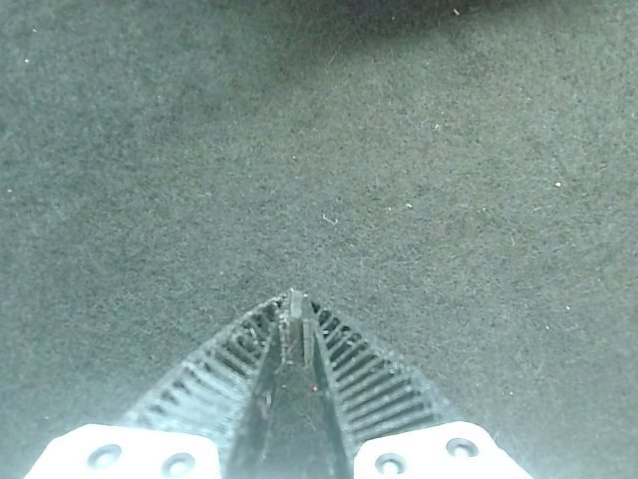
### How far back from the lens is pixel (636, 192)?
about 146 mm

